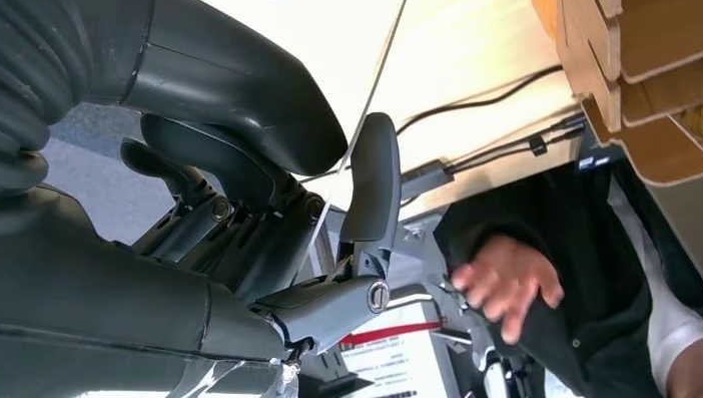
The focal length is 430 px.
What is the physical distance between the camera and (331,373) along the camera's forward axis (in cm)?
133.8

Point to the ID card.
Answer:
(333,195)

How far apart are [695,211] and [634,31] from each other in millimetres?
211

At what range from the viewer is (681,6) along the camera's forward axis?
0.153 meters

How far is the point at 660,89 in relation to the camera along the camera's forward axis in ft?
0.536

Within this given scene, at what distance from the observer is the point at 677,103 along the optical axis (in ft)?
0.525

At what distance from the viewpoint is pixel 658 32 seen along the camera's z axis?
153mm

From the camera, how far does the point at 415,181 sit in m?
0.501

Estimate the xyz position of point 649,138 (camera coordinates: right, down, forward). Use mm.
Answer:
(129, -26, 186)

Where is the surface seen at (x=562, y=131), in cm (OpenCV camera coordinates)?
(23.1, -7.4, 47.2)

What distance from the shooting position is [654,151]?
18.4 centimetres

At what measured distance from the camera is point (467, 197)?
63.0 centimetres
